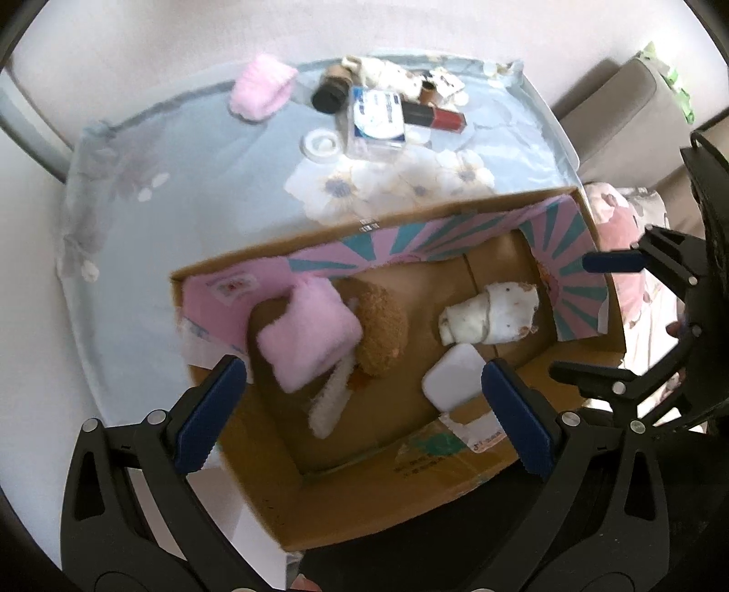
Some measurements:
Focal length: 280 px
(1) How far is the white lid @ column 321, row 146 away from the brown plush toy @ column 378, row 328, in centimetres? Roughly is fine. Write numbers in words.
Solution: nineteen centimetres
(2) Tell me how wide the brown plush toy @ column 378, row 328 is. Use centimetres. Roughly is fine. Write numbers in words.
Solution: four centimetres
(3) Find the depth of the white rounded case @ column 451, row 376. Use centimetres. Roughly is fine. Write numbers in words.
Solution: twenty-four centimetres
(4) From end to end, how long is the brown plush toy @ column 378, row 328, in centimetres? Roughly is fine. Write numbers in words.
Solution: seven centimetres
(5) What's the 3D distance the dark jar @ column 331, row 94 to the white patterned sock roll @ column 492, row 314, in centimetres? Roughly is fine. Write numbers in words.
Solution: twenty-seven centimetres
